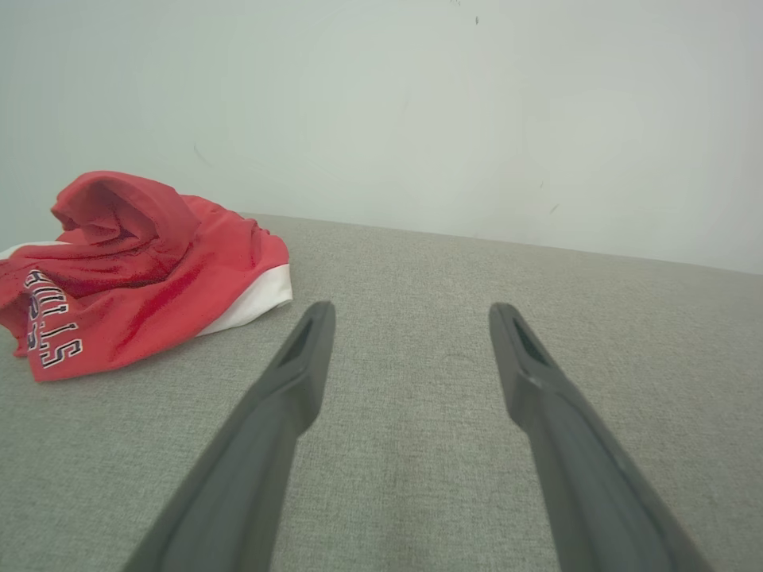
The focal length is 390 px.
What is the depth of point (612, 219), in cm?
64.6
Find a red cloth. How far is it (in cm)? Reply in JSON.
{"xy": [102, 299], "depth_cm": 23.1}
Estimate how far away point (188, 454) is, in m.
0.201
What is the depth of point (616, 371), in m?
0.274
